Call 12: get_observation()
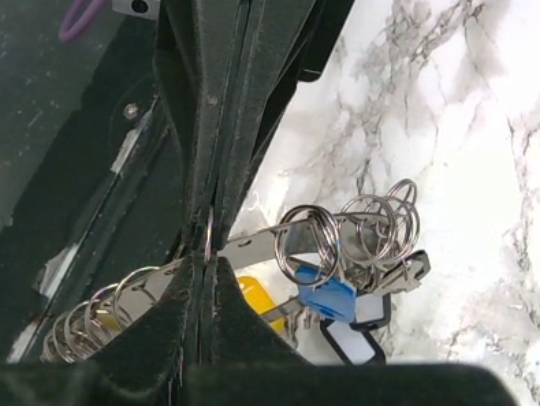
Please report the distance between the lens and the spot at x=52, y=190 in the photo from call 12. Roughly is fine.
I'd estimate 37 centimetres.
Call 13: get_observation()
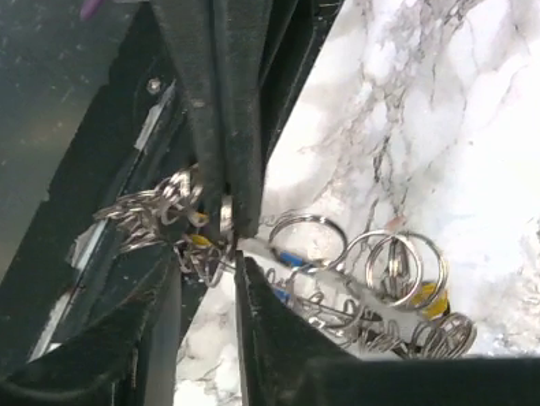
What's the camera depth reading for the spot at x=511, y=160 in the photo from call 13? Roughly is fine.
Depth: 32 centimetres.
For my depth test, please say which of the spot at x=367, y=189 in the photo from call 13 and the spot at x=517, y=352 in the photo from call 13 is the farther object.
The spot at x=367, y=189 in the photo from call 13, it's more distant.
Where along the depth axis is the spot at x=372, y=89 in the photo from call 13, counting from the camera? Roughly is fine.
Around 35 centimetres.
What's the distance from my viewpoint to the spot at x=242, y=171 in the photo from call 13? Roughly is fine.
Close to 14 centimetres.
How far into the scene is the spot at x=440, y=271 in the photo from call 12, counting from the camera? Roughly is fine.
Close to 32 centimetres.
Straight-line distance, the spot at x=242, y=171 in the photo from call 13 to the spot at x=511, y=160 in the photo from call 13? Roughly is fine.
About 23 centimetres, straight-line.
